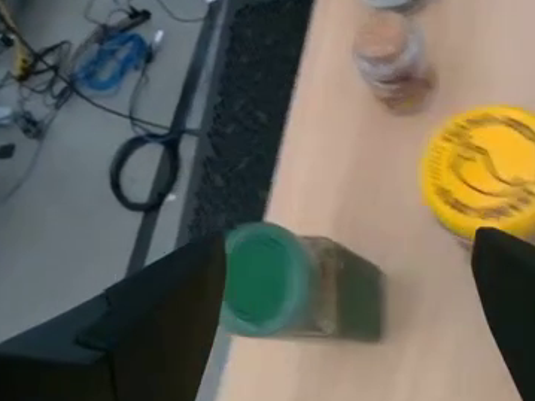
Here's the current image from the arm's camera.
Question: Up or down, and how much, to bring the fingers in line with the green-lidded jar seen at (303,288) in the wrist camera picture?
A. down 1.9 inches B. up 1.9 inches
Answer: A.

Question: Across and up/down, how far is the tiny brownish jar seen at (389,42) from where the TCP is pointing?
A. left 1.2 inches, down 1.2 inches B. left 1.2 inches, up 1.2 inches C. right 1.2 inches, up 1.2 inches D. right 1.2 inches, down 1.2 inches
Answer: C.

Question: What's the depth to the tiny brownish jar seen at (389,42)?
A. 10.2 inches B. 15.5 inches C. 23.4 inches
Answer: A.

